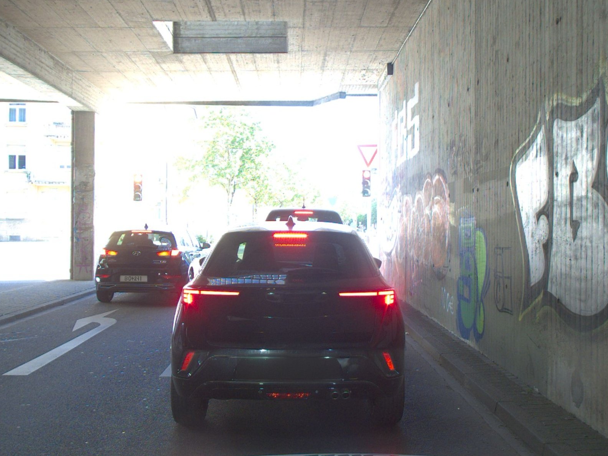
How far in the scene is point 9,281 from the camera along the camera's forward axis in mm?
16288

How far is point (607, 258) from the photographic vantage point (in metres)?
4.36

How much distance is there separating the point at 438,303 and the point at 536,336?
383cm

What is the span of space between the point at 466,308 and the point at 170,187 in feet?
183

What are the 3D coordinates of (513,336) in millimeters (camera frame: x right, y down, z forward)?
(2112, 1037, 6182)

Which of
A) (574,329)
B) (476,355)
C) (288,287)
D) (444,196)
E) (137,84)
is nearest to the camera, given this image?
(288,287)

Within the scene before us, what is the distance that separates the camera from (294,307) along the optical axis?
423 centimetres

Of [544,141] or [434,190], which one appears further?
[434,190]

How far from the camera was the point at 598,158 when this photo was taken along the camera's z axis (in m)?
4.47

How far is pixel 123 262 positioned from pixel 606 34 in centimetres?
929

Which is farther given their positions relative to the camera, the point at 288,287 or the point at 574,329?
the point at 574,329

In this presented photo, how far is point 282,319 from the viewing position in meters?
4.25

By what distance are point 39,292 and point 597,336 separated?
444 inches

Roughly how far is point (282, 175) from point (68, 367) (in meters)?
60.7

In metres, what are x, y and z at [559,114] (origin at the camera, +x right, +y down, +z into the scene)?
(2.14, -0.91, 5.15)

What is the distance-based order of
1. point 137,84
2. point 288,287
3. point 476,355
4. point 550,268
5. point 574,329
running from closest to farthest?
point 288,287, point 574,329, point 550,268, point 476,355, point 137,84

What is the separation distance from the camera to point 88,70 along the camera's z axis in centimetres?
1379

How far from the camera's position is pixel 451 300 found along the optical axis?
28.3ft

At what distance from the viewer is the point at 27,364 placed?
265 inches

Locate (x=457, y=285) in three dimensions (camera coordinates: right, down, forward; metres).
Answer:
(2.09, 0.75, 8.37)

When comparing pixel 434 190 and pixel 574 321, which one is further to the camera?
pixel 434 190

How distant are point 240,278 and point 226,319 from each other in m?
0.30

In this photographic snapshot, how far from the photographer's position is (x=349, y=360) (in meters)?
4.32
